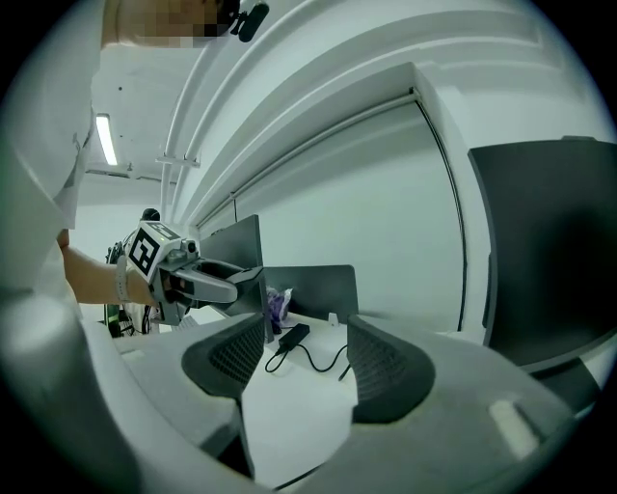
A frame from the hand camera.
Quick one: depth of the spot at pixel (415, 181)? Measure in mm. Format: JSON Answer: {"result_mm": 541}
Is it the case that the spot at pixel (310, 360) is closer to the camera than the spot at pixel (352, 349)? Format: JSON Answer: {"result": false}
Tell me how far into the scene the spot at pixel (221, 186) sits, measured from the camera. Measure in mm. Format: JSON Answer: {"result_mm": 1280}
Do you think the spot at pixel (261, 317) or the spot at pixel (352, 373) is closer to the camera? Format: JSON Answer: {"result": "spot at pixel (261, 317)"}
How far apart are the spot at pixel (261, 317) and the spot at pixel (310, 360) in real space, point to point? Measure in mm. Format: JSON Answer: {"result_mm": 389}
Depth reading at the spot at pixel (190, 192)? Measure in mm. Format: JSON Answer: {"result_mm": 1614}
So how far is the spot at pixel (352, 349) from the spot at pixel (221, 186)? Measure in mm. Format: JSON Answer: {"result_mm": 1612}
